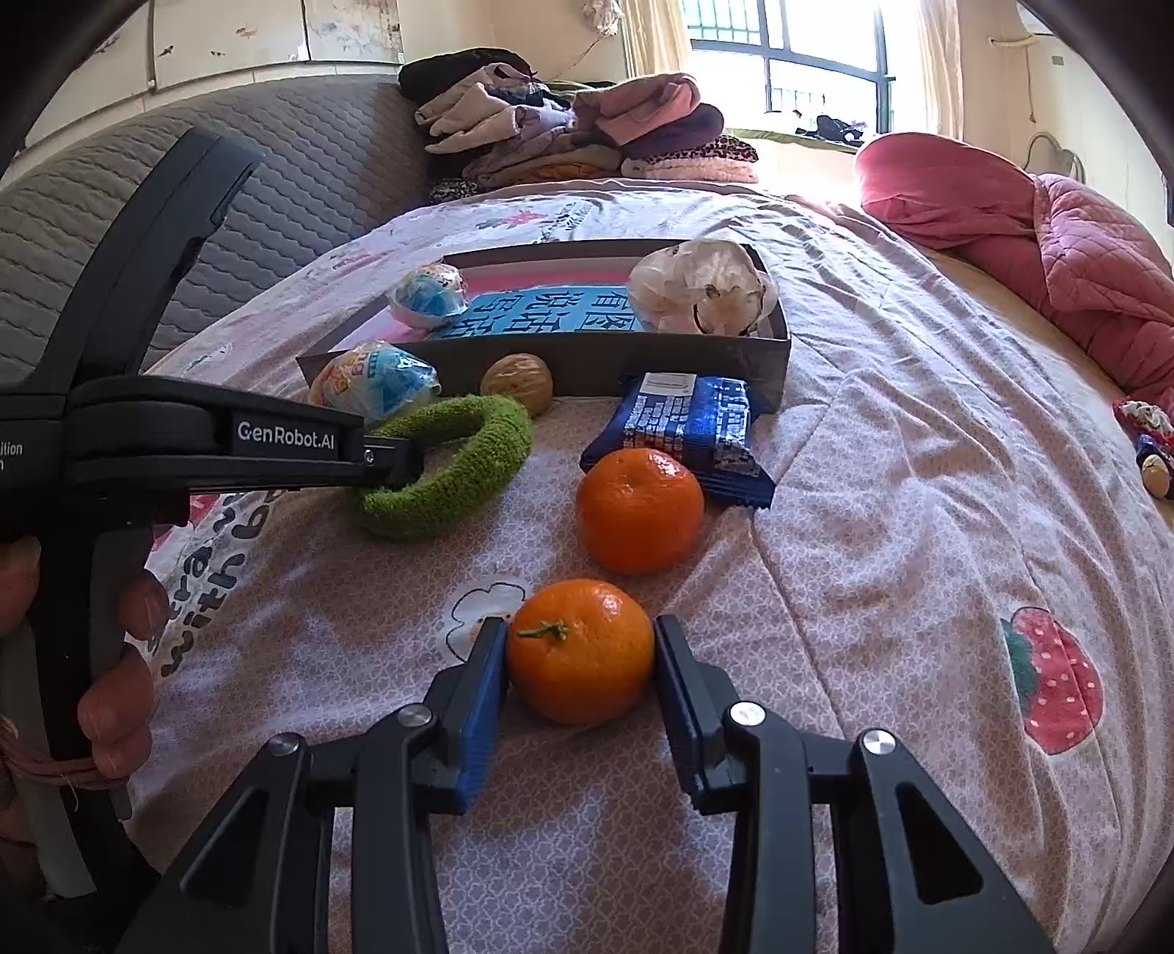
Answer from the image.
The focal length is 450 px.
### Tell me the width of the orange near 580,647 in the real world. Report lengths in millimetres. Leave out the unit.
36

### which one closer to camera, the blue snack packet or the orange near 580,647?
orange

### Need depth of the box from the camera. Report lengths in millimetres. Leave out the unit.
206

